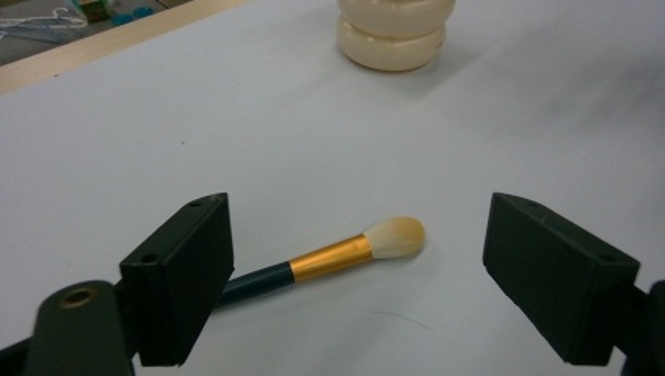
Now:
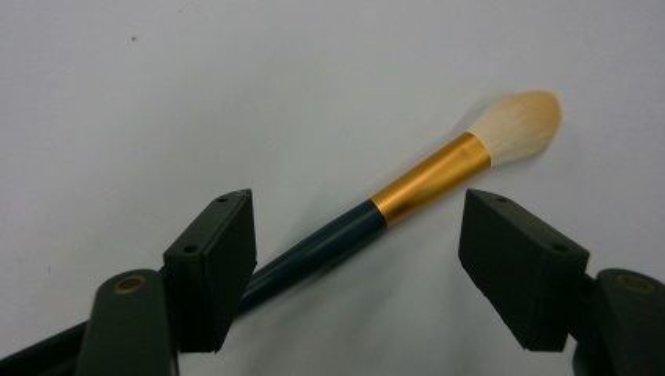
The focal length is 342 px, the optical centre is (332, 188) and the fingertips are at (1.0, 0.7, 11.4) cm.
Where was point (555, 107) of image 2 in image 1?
[420, 229]
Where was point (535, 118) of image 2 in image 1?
[401, 230]
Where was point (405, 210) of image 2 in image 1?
[309, 274]
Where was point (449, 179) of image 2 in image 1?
[342, 260]
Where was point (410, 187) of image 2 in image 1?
[316, 259]
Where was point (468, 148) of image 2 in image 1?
[359, 243]
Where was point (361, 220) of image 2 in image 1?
[277, 272]
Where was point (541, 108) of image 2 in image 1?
[406, 226]
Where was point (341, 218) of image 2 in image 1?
[264, 269]
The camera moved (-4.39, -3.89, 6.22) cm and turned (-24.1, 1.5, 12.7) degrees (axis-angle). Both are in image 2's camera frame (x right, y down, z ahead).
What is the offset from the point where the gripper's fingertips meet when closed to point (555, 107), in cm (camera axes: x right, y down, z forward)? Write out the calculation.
Same point in image 1: (420, 229)
Lens distortion: small
With the camera's turn undone = (420, 229) rotated by (24.1, -1.5, -12.7) degrees = (405, 62)
Disparity in x = 405 - 555 = -150 px
Pixels from centre = 405 - 332 = 73 px
Depth = (focal length × move right - pixels from centre × move ahead) / disparity = (342 × (-4.39) - 73 × 6.22) / (-150) = (-1501.38 - 454.06) / (-150) = -1955.44 / (-150) = 13.0 cm
Right of the camera = (x - centre x) × depth / focal length = (555 - 332) × 13.0 / 342 = 8.5 cm
Down from the camera = (y - centre y) × depth / focal length = (107 - 188) × 13.0 / 342 = -3.1 cm
From the fingertips = (right, down, depth) - fingertips = (8.5, -3.1, 13.0) - (1.0, 0.7, 11.4) = (7.5, -3.8, 1.6) cm
Between the fingers? no
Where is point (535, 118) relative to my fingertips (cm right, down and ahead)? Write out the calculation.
Same point in image 1: (401, 230)
Lens distortion: small
With the camera's turn undone = (401, 230) rotated by (24.1, -1.5, -12.7) degrees = (386, 68)
Disparity in x = 386 - 535 = -149 px
Pixels from centre = 386 - 332 = 54 px
Depth = (focal length × move right - pixels from centre × move ahead) / disparity = (342 × (-4.39) - 54 × 6.22) / (-149) = (-1501.38 - 335.88) / (-149) = -1837.26 / (-149) = 12.3 cm
Right of the camera = (x - centre x) × depth / focal length = (535 - 332) × 12.3 / 342 = 7.3 cm
Down from the camera = (y - centre y) × depth / focal length = (118 - 188) × 12.3 / 342 = -2.5 cm
From the fingertips = (right, down, depth) - fingertips = (7.3, -2.5, 12.3) - (1.0, 0.7, 11.4) = (6.3, -3.2, 0.9) cm
Between the fingers? no
